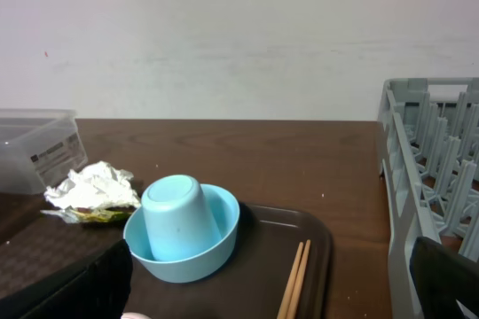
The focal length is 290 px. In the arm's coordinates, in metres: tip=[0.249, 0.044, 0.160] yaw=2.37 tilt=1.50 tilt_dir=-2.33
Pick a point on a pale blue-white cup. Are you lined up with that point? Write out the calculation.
Pale blue-white cup: at (183, 233)
Spot straight below the gripper: below the picture
Gap right in the picture ≈ -0.089 m
Gap up in the picture ≈ 0.134 m
Picture right, in the arm's axes = (cos(yaw), sin(yaw)) = (cos(2.37), sin(2.37)) = (-0.717, 0.697)
Picture up, in the arm's axes = (-sin(yaw), cos(yaw)) = (-0.697, -0.717)
Move = gap right × picture right + gap up × picture up = -0.089 × (-0.717, 0.697) + 0.134 × (-0.697, -0.717) = (-0.030, -0.158) m
New position = tip + move = (0.249, 0.044) + (-0.030, -0.158) = (0.219, -0.114) m
Length of the move = √((-0.030)² + (-0.158)²) = 0.161 m
Lined up (within 0.02 m)? 0.161 ≥ 0.02, so no
